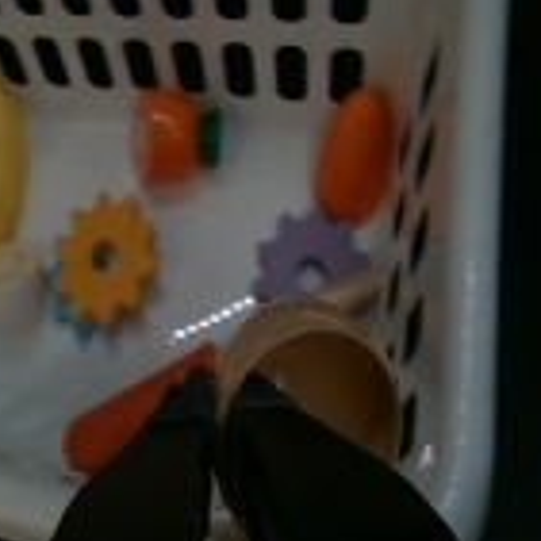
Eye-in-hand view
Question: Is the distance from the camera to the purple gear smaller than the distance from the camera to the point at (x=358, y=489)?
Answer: Nope

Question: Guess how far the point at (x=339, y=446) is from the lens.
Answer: Roughly 3.9 inches

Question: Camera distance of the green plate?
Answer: Not found

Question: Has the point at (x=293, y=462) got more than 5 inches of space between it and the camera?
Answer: Nope

